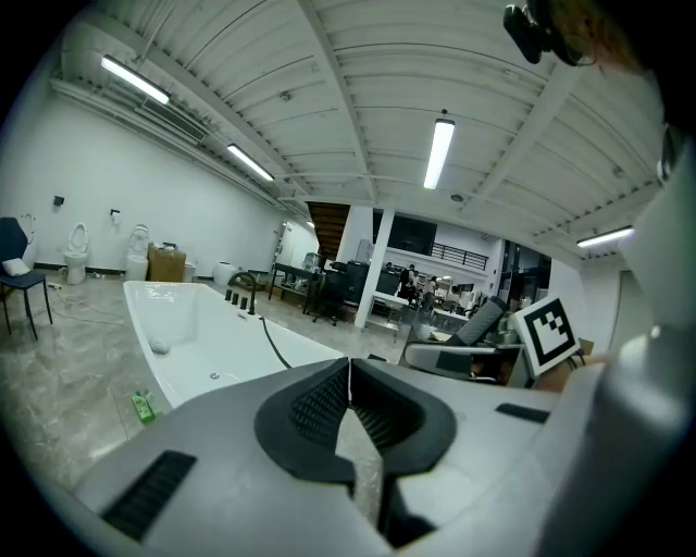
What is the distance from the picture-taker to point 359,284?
3870mm

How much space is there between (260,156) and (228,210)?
174.2 cm

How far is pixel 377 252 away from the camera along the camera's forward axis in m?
3.473

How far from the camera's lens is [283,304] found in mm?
3683

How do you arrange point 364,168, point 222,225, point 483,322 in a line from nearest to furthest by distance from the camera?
point 483,322, point 364,168, point 222,225

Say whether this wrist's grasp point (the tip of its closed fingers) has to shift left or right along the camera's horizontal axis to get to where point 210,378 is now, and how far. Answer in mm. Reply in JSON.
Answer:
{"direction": "left", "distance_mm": 979}

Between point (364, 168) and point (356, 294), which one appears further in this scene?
point (356, 294)

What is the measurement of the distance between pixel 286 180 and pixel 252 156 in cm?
101.7

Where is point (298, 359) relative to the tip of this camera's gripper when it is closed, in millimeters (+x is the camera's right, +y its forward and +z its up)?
(-311, 817, -448)

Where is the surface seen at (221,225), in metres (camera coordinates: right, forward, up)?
(-3.295, 3.559, 1.369)

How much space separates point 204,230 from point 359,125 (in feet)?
13.095

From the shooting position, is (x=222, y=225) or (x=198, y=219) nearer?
(x=198, y=219)

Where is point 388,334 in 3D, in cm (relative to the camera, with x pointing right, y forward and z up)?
(90.5, 346.9, -125.0)

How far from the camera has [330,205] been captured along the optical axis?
443.9 centimetres

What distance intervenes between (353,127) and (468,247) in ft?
20.033

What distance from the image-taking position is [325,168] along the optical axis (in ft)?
9.893

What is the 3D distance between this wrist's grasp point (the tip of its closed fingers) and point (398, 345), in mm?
3208

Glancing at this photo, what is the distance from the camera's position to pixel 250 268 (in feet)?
16.135

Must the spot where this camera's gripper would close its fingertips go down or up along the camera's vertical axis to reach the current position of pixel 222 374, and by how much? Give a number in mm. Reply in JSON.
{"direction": "down", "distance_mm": 666}

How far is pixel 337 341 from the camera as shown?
252.5 centimetres

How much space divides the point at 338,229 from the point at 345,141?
2901mm

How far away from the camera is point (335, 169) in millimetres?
2977

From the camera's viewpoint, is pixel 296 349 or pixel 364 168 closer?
pixel 296 349

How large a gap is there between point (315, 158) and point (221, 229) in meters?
3.013

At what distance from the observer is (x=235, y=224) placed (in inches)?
155.69

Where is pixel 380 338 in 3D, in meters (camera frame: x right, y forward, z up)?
(0.628, 3.060, -1.186)

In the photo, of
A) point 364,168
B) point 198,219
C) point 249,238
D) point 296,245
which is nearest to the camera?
point 364,168
